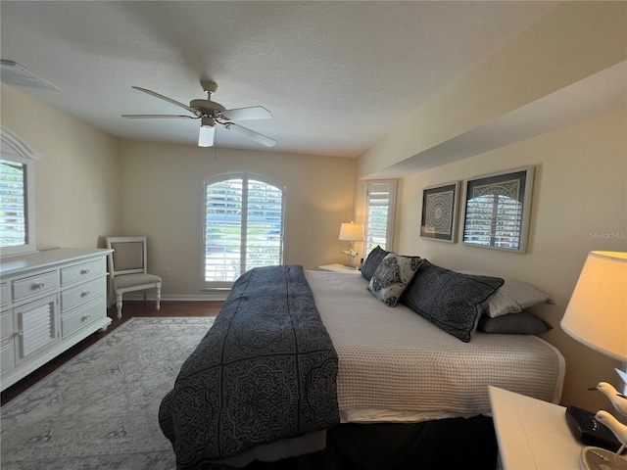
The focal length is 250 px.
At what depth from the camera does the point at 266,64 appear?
1734 mm

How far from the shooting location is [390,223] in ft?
12.2

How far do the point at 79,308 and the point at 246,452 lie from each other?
8.06ft

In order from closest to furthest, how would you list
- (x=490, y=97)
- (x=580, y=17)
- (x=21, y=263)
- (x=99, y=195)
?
(x=580, y=17)
(x=490, y=97)
(x=21, y=263)
(x=99, y=195)

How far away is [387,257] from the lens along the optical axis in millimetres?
2469

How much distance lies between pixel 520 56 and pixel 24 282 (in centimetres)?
361

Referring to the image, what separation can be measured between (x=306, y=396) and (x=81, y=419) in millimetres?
1685

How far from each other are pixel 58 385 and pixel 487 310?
3.23m

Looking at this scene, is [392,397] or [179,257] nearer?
[392,397]

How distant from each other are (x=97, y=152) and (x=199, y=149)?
126 centimetres

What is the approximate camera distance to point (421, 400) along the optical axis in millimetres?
1295

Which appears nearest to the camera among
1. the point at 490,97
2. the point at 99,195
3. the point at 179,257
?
the point at 490,97

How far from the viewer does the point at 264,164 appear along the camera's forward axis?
4129 mm

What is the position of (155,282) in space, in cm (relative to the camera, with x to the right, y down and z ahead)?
(-224, 67, 356)

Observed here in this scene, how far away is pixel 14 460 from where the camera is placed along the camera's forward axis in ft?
4.62

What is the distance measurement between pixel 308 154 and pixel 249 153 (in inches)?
37.7

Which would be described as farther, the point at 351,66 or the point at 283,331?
the point at 351,66

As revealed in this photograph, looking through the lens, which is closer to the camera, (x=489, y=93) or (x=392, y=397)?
(x=392, y=397)

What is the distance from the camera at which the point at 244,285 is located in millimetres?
2336

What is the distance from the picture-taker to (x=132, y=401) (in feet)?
6.10

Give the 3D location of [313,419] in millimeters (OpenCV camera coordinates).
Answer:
(-2, 845, 1152)

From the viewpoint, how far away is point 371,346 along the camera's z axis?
1.38m

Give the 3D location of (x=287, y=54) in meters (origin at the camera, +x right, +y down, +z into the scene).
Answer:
(-0.17, -1.16, 1.62)
